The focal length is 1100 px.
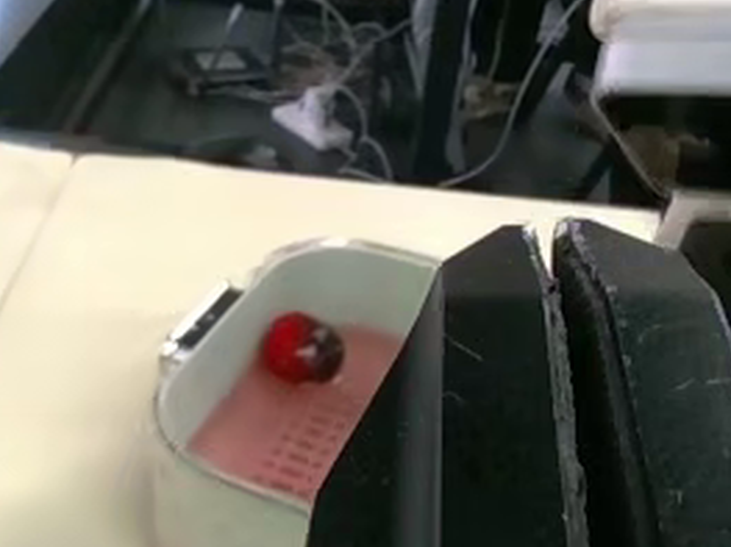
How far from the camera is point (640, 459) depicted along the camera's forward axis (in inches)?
2.54

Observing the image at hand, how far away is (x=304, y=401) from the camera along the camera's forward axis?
0.427 metres

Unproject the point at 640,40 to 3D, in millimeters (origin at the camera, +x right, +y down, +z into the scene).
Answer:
(41, -35, 159)

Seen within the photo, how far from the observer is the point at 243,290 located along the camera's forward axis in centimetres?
41.2

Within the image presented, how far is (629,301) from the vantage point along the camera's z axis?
0.250ft

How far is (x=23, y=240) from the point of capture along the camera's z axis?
0.569 meters

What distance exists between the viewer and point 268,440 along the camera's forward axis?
40.6 cm

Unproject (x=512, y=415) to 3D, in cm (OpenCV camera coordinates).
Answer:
(0.9, 0.9, 6.8)

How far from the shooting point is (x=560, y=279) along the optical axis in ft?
0.278

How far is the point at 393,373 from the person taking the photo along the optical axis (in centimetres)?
7.5

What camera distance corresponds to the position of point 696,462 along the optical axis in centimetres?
6.4
